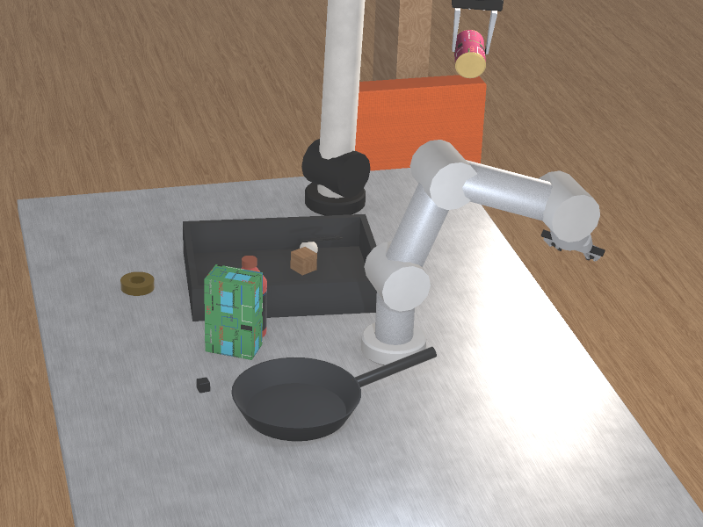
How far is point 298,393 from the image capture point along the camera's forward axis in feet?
10.31

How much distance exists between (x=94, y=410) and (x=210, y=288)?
327 millimetres

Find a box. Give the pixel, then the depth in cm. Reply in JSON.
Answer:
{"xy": [233, 312], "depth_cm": 320.7}

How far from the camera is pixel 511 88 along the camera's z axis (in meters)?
6.78

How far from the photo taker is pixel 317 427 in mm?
2977

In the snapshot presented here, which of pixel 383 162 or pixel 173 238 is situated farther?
pixel 383 162

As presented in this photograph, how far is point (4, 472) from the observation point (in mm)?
4351

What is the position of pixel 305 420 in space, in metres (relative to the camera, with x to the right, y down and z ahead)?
(-0.085, 0.289, 3.063)

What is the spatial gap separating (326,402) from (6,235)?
8.723 feet

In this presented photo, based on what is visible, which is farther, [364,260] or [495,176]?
[364,260]

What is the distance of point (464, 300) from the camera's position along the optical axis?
137.04 inches

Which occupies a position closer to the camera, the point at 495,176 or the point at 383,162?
the point at 495,176

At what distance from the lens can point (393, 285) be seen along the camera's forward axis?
10.366 ft

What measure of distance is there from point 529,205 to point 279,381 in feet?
1.90

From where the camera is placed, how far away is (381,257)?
125.90 inches

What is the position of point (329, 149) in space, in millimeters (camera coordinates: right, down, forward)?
(-51, -257, 3758)

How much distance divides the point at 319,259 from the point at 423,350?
0.52 meters

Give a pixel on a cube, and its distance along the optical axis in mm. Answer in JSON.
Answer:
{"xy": [303, 261], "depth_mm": 3534}

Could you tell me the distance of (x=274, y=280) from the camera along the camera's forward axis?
3524 millimetres
